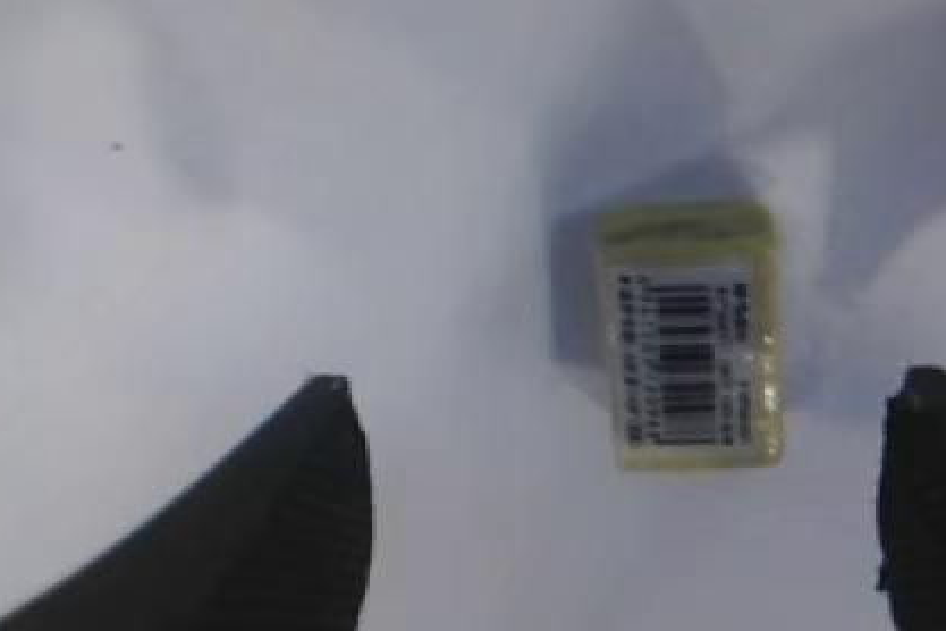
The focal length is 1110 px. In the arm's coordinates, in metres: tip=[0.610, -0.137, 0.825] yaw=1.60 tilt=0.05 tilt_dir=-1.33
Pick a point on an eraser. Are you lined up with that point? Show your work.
Eraser: at (688, 332)
Where the gripper would land: (622, 321)
Error right in the picture ≈ 0.008 m
Error up in the picture ≈ -0.001 m
Picture right, in the arm's axes = (cos(yaw), sin(yaw)) = (cos(1.60), sin(1.60)) = (-0.029, 1.000)
Picture up, in the arm's axes = (-sin(yaw), cos(yaw)) = (-1.000, -0.029)
Move = error right * picture right + error up * picture up = 0.008 * (-0.029, 1.000) + (-0.001) * (-1.000, -0.029) = (0.001, 0.008) m
Goal = tip + move = (0.610, -0.137) + (0.001, 0.008) = (0.611, -0.129) m
Distance to move = sqrt(0.001^2 + 0.008^2) = 0.008 m
Lined up (within 0.02 m)? 0.008 < 0.02, so yes
